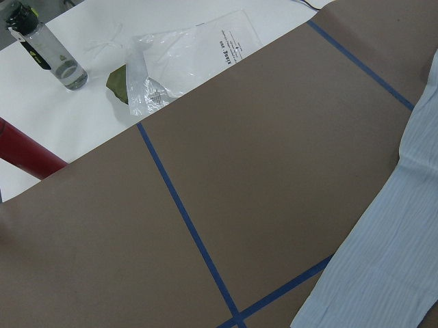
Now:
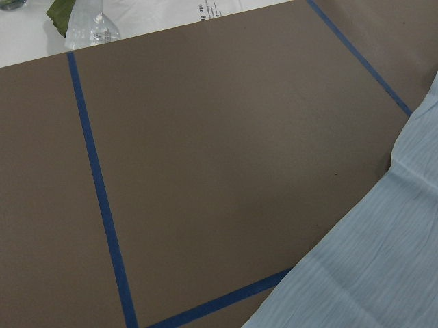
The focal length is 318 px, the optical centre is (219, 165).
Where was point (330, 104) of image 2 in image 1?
[343, 116]
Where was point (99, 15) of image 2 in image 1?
[147, 79]
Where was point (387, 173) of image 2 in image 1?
[396, 166]
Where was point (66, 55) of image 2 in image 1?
[136, 126]
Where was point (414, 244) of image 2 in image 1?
[426, 219]
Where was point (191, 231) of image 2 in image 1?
[257, 240]
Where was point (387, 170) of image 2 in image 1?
[397, 164]
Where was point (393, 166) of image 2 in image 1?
[401, 160]
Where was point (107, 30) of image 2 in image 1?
[156, 90]
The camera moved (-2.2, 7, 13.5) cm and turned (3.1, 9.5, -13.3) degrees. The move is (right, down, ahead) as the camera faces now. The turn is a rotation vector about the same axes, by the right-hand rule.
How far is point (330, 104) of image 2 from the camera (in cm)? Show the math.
In image 1: (343, 116)
Lens distortion: small
Without the rotation = (343, 116) rotated by (-3.1, -9.5, 13.3) degrees = (291, 158)
Shift in y = 158 - 104 = 54 px
Pixels from centre = 158 - 165 = -7 px
Depth = (focal length * move down - pixels from centre * move ahead) / shift = (318 * 7 - (-7) * 13.5) / 54 = (2226 - (-94.5)) / 54 = 2320.5 / 54 = 43.0 cm
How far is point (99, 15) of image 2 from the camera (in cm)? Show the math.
In image 1: (147, 79)
Lens distortion: small
Without the rotation = (147, 79) rotated by (-3.1, -9.5, 13.3) degrees = (112, 73)
Shift in y = 73 - 15 = 58 px
Pixels from centre = 73 - 165 = -92 px
Depth = (focal length * move down - pixels from centre * move ahead) / shift = (318 * 7 - (-92) * 13.5) / 58 = (2226 - (-1242)) / 58 = 3468 / 58 = 59.8 cm
